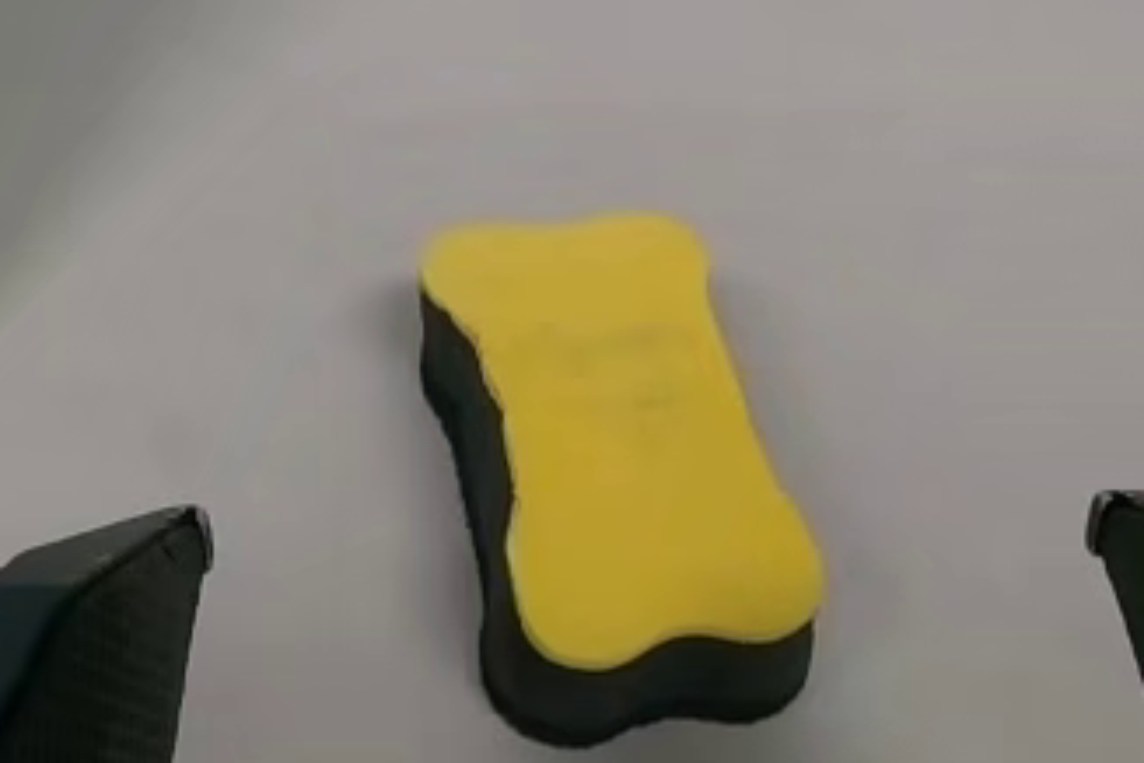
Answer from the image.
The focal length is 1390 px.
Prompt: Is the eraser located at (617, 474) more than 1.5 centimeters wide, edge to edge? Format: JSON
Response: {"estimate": true}

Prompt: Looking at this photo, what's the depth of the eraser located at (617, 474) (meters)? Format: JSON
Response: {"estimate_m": 0.154}

